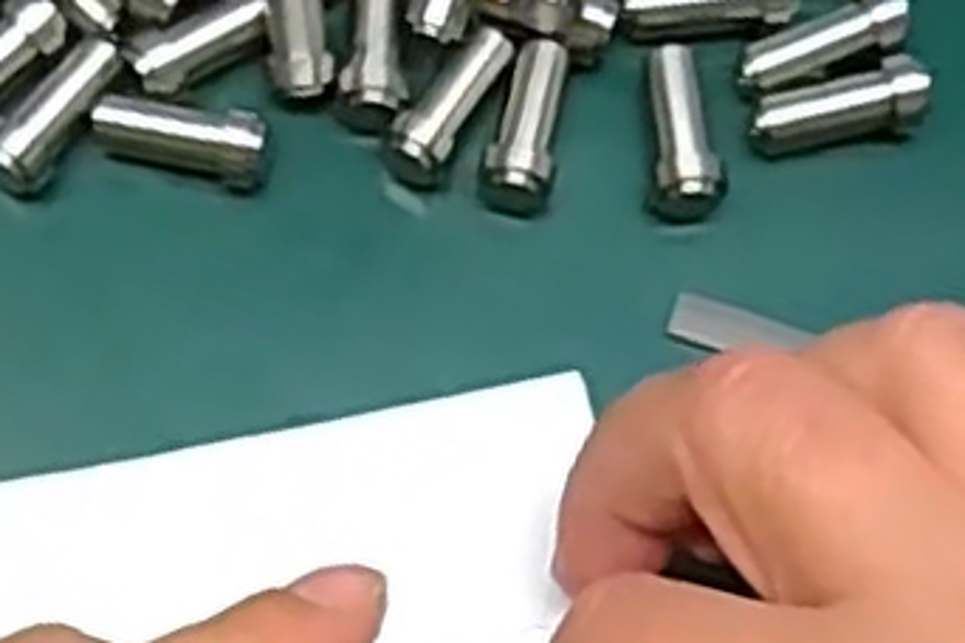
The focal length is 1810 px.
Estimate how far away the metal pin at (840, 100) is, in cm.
27.7
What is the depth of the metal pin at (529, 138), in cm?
27.8
